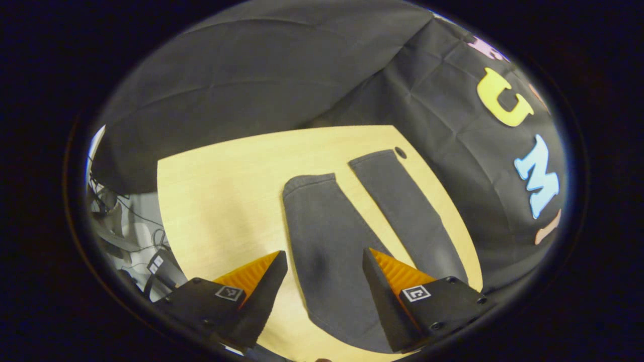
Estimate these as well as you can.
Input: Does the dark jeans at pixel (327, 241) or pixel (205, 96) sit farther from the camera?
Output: pixel (205, 96)
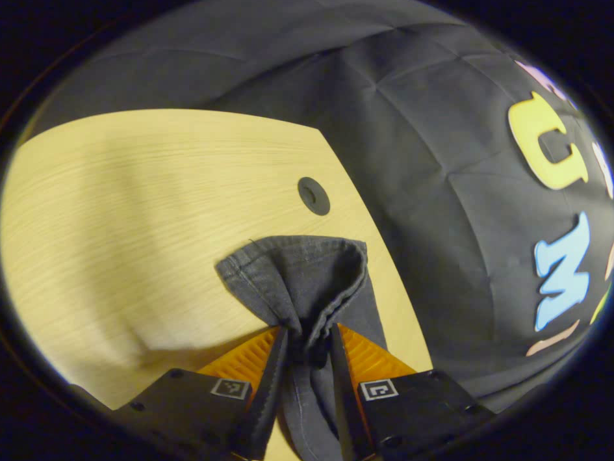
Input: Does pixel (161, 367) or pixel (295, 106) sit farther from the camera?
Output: pixel (295, 106)
